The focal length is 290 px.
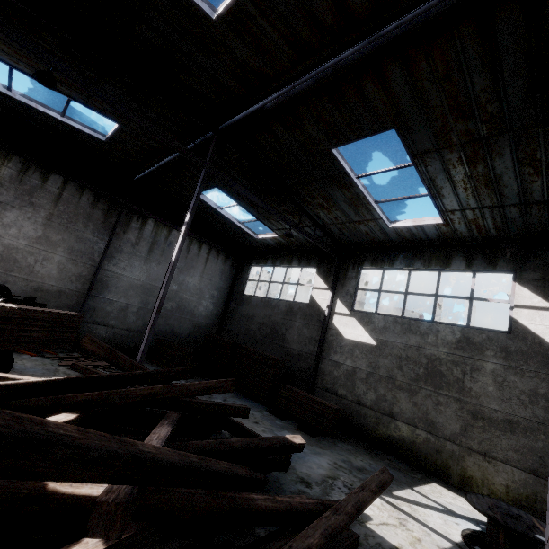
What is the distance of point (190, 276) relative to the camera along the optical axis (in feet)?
57.1

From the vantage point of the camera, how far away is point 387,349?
11.3m

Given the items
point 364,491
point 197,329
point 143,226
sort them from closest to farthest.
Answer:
point 364,491 < point 143,226 < point 197,329

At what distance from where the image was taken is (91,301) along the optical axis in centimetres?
1390

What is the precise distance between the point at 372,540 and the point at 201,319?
14.6 m

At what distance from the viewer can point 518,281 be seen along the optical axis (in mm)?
9191

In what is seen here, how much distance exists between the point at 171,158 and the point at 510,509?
14361 millimetres

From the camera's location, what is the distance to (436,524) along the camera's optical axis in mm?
6243

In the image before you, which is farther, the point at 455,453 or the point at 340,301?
the point at 340,301

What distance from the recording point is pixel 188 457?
312cm

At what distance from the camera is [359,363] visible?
39.0ft

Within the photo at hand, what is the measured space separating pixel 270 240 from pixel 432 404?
10.9 metres

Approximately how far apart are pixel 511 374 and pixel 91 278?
55.7ft

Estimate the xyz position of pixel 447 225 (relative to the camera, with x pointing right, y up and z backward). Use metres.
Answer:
(6.00, 1.69, -10.00)

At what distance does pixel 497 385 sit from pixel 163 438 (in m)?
9.64

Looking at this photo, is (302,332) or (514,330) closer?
(514,330)

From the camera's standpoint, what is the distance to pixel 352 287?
43.4ft

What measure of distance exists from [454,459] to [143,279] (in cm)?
1522

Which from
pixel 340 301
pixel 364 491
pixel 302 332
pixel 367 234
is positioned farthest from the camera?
pixel 302 332

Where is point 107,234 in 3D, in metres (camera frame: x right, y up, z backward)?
(-8.32, 2.01, -14.25)

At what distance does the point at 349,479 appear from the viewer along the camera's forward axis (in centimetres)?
730

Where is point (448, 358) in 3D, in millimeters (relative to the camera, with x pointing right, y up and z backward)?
(5912, -2866, -9811)

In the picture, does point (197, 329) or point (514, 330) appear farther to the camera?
point (197, 329)
